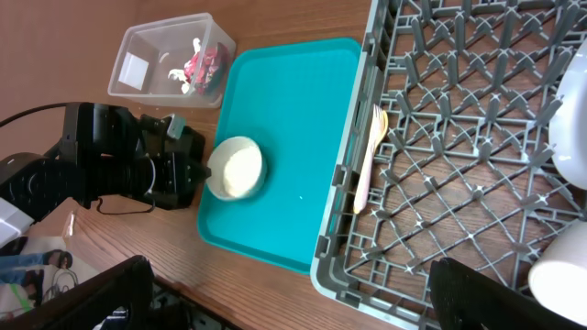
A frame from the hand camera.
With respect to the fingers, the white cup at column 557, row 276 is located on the right.
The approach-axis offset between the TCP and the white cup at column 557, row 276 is 12.2 centimetres.
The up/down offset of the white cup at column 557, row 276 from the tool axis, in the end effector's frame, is 12.4 centimetres down.
